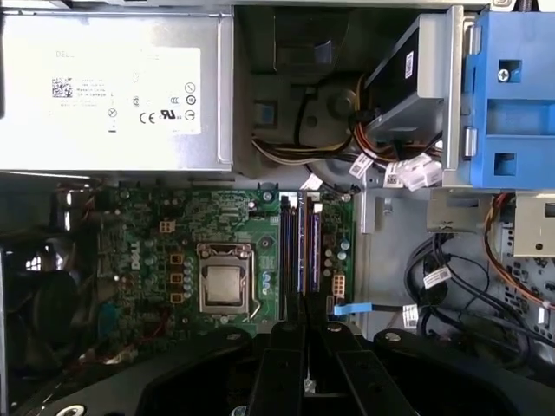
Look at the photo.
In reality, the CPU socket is 4.9 centimetres wide.
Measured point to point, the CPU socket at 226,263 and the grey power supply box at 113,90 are 18.5 centimetres apart.
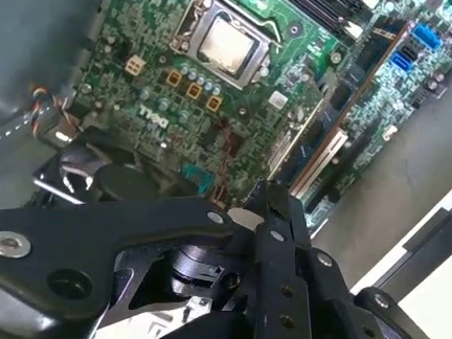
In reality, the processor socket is 5.0 centimetres wide.
